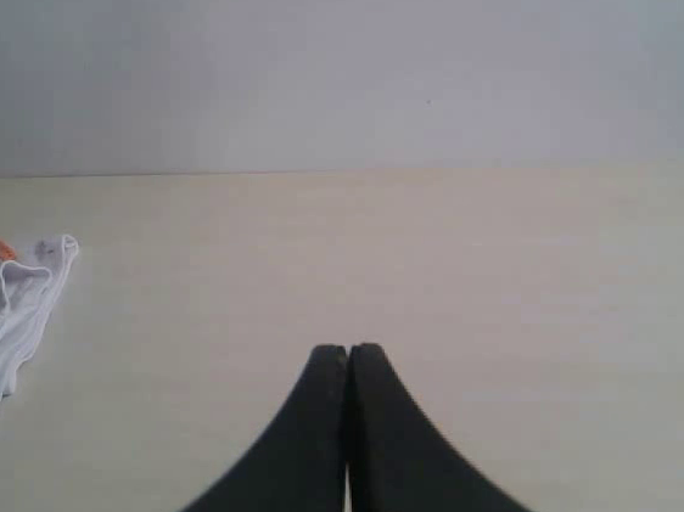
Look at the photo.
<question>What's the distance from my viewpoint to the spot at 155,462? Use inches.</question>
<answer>~13.4 inches.</answer>
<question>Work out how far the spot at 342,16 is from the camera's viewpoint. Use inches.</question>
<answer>~22.1 inches.</answer>
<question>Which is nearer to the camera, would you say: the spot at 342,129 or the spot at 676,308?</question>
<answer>The spot at 676,308.</answer>
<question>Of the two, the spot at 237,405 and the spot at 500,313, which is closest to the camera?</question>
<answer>The spot at 237,405.</answer>
